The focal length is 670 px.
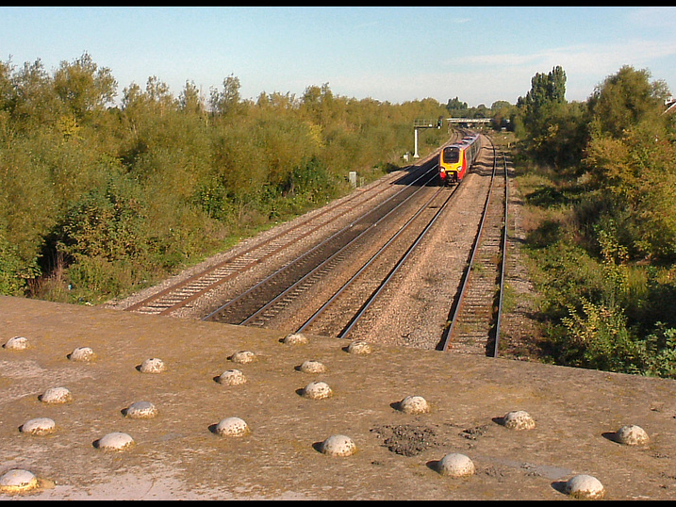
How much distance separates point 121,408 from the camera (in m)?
3.62

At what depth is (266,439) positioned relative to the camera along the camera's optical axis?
10.7ft

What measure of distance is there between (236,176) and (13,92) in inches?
332

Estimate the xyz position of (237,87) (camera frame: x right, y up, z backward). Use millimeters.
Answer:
(-5970, 9850, -39397)

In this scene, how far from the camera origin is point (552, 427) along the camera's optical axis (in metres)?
3.34

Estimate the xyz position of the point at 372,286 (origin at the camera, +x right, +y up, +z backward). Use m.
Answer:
(0.78, -0.75, -14.92)

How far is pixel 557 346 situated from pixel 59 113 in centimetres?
2223

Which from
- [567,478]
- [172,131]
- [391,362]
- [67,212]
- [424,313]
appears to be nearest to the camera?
[567,478]

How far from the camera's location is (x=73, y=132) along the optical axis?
1034 inches

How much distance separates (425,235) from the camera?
21.8 m

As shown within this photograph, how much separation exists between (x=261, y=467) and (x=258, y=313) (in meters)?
9.68

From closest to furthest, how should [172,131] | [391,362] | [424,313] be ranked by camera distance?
[391,362] < [424,313] < [172,131]

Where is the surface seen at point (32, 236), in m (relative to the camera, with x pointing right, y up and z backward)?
(-6.76, 0.39, -14.74)

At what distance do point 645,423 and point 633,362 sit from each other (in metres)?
7.01

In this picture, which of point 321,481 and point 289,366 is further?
point 289,366

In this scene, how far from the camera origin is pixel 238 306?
13.2 metres

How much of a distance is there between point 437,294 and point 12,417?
37.9 ft

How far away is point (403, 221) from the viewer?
25038 mm

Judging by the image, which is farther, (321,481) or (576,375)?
(576,375)

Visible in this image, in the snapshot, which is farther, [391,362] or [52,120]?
[52,120]

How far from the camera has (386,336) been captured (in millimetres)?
11435

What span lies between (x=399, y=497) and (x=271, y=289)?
12007 mm

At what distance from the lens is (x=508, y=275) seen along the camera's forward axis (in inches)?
633
